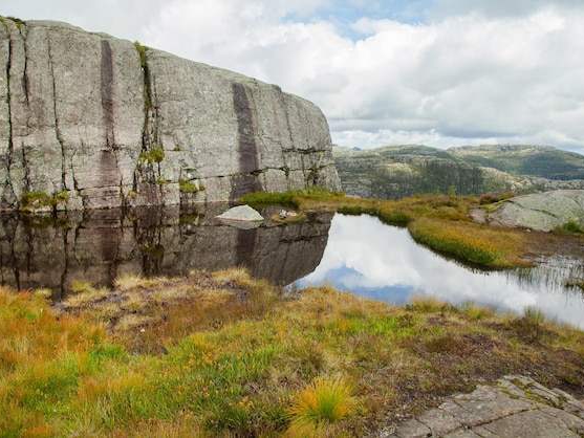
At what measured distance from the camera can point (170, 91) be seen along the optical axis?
1891 inches

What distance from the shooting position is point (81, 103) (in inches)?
1613

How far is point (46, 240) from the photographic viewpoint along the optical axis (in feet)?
83.9

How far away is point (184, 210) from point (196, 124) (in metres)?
13.6

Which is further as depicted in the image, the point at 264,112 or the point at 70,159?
the point at 264,112

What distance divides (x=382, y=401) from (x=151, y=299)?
11.3m

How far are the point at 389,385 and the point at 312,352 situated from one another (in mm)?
1632

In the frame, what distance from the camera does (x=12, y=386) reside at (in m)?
6.55

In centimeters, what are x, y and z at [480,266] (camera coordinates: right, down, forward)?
(1180, 298, 2318)

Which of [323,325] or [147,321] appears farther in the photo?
[147,321]

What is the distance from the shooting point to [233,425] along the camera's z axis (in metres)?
5.70

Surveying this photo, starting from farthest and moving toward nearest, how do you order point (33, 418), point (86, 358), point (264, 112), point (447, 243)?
point (264, 112), point (447, 243), point (86, 358), point (33, 418)

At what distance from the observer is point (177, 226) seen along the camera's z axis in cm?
3255

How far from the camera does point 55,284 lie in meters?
17.4

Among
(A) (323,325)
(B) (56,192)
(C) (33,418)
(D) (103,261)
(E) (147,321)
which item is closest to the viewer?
(C) (33,418)

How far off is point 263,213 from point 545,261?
91.0 feet

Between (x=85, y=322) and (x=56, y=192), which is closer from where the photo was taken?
(x=85, y=322)

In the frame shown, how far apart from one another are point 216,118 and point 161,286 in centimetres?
3892

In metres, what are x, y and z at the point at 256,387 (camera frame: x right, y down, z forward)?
(-0.62, 2.92, 6.58)

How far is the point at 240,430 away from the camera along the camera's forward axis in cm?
568

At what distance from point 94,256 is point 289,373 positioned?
19.1 m

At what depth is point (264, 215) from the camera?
4144 centimetres

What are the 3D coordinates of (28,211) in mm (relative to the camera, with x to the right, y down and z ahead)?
(-24800, -750, 36489)
